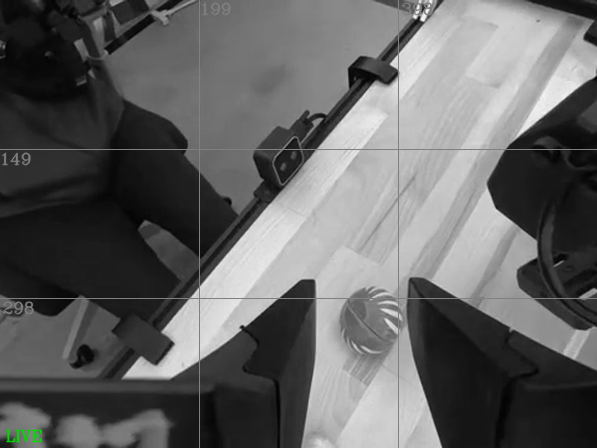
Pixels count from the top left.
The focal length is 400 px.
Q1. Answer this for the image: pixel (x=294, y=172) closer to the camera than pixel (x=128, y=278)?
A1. yes

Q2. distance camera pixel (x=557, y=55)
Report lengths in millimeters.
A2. about 494 millimeters

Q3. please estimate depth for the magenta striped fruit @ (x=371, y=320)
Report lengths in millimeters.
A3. about 317 millimeters

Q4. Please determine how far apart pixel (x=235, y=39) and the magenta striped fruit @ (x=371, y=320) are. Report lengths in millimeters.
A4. about 1895 millimeters

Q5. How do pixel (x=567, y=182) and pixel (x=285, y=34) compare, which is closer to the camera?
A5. pixel (x=567, y=182)

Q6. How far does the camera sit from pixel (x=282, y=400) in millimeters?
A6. about 64 millimeters

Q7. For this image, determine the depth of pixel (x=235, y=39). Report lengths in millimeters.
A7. about 1917 millimeters

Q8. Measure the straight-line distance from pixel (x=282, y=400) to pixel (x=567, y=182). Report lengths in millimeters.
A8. about 170 millimeters

